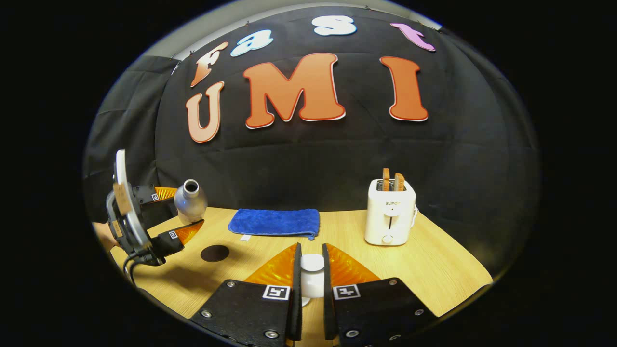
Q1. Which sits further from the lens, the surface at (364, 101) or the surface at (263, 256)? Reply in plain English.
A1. I'd go with the surface at (364, 101).

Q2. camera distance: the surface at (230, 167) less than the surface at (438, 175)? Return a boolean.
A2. false

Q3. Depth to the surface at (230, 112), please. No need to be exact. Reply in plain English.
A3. The surface at (230, 112) sits about 52 cm away.

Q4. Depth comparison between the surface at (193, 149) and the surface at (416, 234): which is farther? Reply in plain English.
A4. The surface at (193, 149).

